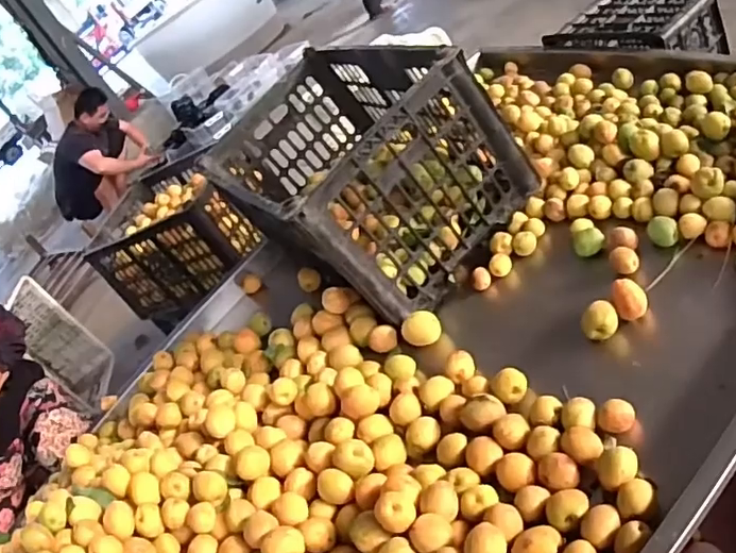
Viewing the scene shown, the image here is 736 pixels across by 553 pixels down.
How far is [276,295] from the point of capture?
130.3cm

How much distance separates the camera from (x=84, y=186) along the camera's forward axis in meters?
3.258

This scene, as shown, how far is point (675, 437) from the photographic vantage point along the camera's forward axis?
2.039 feet

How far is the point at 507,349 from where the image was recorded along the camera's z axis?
0.865 meters

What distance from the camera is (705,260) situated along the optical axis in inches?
30.54

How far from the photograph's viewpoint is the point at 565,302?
87.7cm

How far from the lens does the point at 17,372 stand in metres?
1.444

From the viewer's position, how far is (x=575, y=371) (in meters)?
0.774
